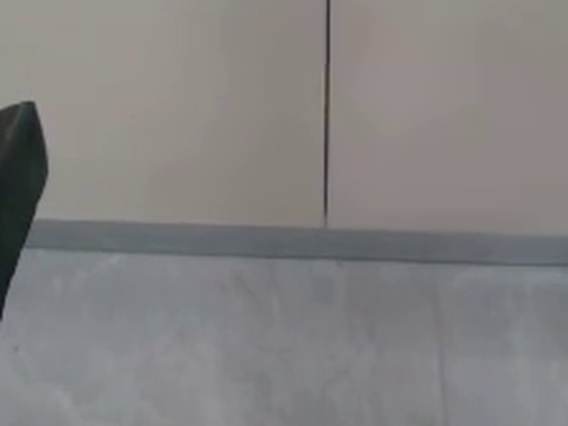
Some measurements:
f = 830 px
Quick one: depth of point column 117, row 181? 80.6 cm
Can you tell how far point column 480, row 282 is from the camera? 92.0 cm
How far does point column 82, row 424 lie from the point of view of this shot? 81.8 cm
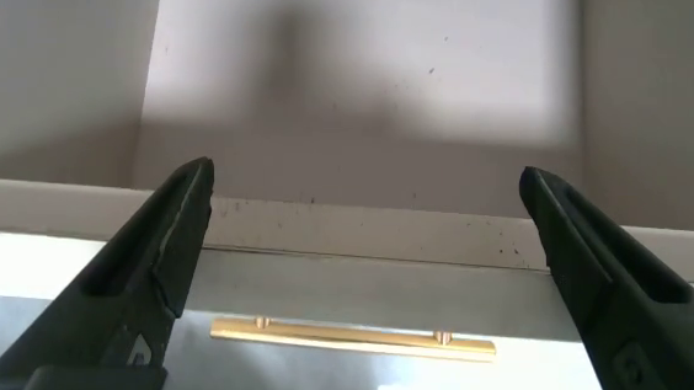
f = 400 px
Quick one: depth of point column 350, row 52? 32.8 cm
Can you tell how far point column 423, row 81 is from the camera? 32.4 cm
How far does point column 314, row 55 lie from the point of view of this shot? 32.6 cm
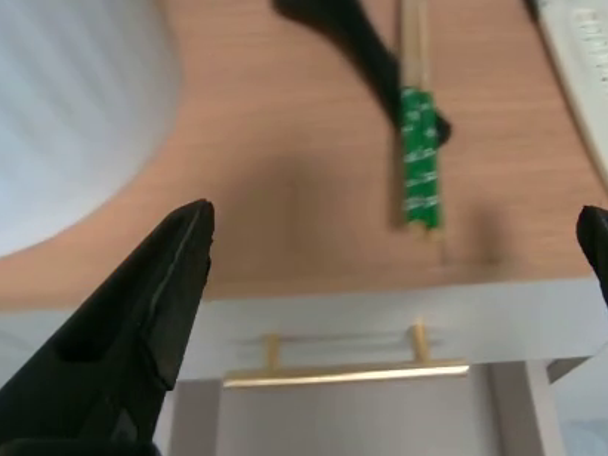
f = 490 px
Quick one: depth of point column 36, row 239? 23.1 cm
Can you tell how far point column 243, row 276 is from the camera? 22.6 cm
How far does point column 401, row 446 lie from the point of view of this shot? 54.5 cm
